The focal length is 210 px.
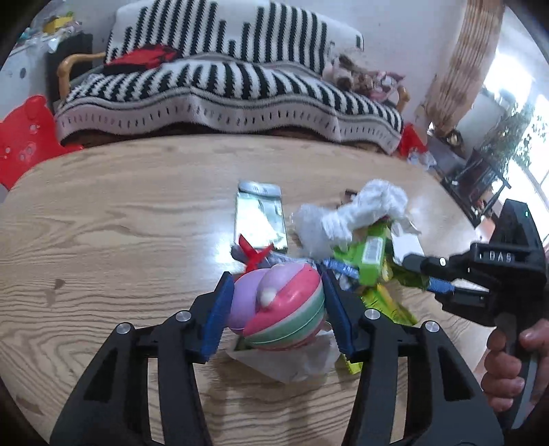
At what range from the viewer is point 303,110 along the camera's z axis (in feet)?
2.359

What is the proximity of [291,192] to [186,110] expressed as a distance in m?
0.547

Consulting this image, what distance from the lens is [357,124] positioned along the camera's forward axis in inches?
31.77

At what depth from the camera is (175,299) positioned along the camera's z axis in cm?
16.9

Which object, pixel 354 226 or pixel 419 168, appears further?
pixel 419 168

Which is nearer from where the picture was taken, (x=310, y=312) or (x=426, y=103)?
(x=310, y=312)

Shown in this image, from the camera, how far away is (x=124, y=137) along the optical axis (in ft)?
1.885

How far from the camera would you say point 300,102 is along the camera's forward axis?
2.267ft

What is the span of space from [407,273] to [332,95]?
0.808 meters

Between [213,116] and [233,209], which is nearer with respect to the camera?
[233,209]

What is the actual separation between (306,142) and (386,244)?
301 millimetres

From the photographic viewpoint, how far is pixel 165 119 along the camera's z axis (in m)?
0.592

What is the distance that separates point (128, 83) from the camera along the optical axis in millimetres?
483

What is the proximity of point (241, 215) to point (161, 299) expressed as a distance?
0.407ft

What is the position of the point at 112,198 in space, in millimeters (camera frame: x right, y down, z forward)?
(-217, -33, 219)

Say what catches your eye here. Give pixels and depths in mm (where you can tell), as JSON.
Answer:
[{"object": "green carton", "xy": [371, 254], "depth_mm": 172}, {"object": "silver foil packet", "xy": [260, 216], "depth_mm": 240}, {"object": "red ribbon", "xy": [254, 254], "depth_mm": 178}, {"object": "wooden table", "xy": [120, 240], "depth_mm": 188}, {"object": "red plastic stool", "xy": [24, 137]}, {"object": "black-and-white striped blanket", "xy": [223, 93], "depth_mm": 605}]

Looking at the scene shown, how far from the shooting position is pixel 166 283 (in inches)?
6.93

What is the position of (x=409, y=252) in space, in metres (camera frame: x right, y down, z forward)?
(0.132, 0.029, 0.176)
